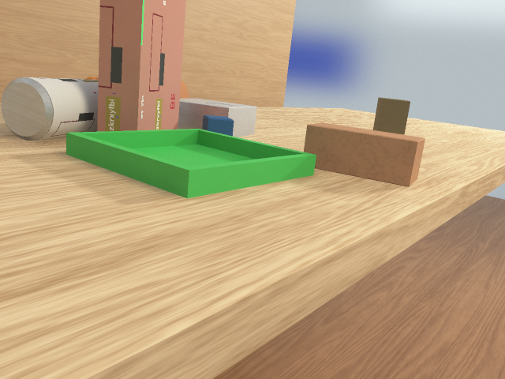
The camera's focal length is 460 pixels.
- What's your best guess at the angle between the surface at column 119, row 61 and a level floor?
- 90 deg
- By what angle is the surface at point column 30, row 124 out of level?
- 90 deg
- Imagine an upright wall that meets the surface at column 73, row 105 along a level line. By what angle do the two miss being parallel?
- 12 deg
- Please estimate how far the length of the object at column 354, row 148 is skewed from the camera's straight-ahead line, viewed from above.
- 63 deg
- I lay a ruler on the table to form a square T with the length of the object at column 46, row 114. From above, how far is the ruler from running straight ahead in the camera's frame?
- 74 deg
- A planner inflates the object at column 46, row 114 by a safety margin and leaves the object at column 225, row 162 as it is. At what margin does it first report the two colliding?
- 4 cm
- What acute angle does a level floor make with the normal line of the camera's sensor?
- 14 deg
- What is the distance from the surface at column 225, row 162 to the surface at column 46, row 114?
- 15 cm
